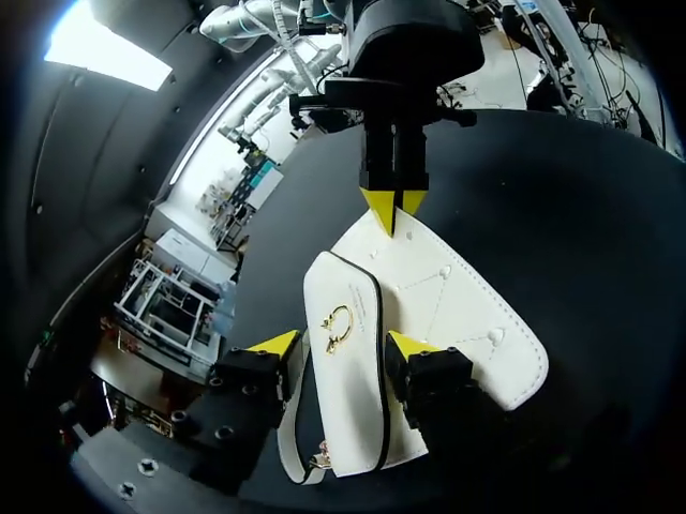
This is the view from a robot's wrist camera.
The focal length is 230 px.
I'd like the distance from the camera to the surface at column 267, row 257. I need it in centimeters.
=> About 62.3 centimeters.
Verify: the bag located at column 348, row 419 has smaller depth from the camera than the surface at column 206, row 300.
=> Yes.
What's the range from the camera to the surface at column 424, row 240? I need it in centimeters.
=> About 14.7 centimeters.
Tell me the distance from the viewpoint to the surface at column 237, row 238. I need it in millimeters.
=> About 5448 millimeters.
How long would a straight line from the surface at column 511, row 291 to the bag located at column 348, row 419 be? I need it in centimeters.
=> About 13.7 centimeters.
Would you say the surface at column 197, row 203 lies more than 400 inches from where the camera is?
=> No.
